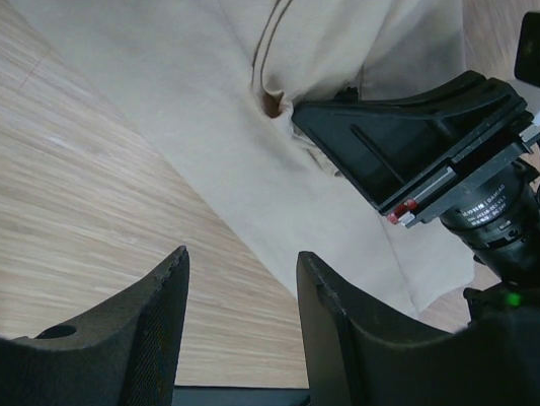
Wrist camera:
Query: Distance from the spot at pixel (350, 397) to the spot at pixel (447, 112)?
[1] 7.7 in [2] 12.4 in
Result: [1]
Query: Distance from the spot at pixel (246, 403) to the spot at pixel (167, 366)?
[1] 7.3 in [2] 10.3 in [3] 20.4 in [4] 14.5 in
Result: [3]
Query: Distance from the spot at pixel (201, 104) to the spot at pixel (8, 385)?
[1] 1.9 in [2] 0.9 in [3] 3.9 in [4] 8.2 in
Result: [4]
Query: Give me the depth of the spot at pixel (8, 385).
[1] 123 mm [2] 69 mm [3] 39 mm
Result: [3]
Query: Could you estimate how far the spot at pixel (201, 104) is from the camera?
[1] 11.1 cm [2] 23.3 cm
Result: [2]
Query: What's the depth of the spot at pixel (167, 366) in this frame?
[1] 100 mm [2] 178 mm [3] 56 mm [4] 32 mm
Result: [1]
